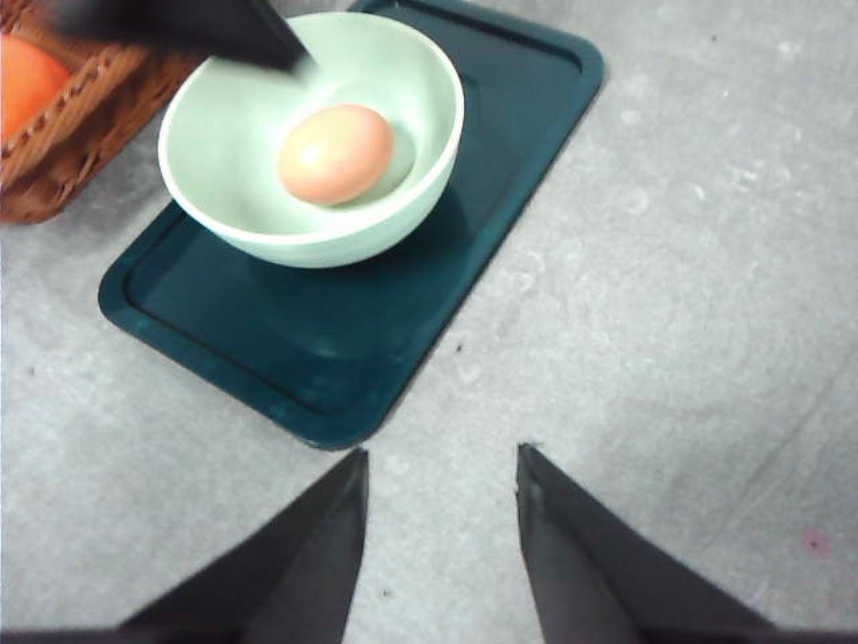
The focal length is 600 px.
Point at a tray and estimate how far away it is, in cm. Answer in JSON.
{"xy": [319, 349], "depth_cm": 28.0}
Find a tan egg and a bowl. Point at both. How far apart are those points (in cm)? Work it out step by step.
Tan egg: at (338, 153), depth ≈ 28.2 cm
Bowl: at (231, 117), depth ≈ 29.6 cm
Gap in the image plane ≈ 5.8 cm
Depth gap = 29.6 - 28.2 = 1.4 cm
Total distance = √(gap in the image plane² + depth gap²) = √(5.8² + 1.4²) = 6.0 cm
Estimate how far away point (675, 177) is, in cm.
30.9
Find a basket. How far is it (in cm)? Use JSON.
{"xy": [121, 83], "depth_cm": 31.6}
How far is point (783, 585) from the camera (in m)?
0.226
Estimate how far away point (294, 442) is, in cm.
26.5
